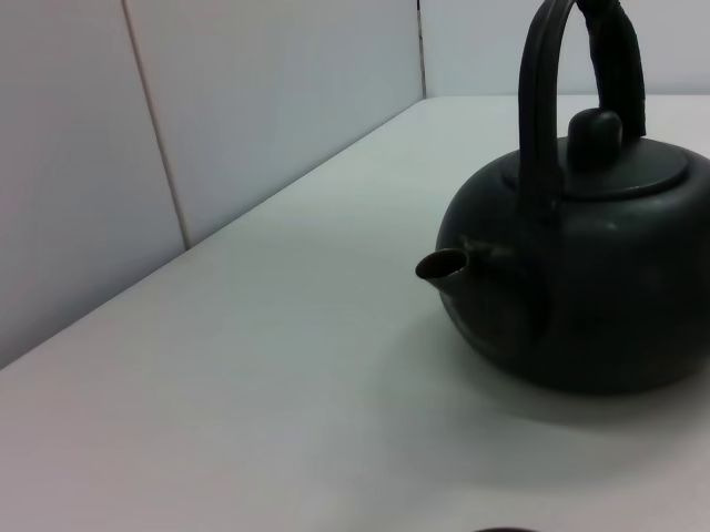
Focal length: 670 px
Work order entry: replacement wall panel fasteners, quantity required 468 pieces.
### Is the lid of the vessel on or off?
On

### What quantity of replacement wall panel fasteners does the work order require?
The work order requires 468 pieces.

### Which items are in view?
A black kettle, a pale surface, pale wall panels and a partly visible dark object at the bottom edge

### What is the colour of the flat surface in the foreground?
White or pale grey

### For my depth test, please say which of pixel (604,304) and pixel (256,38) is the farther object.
pixel (256,38)

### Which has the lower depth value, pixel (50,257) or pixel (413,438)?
pixel (413,438)

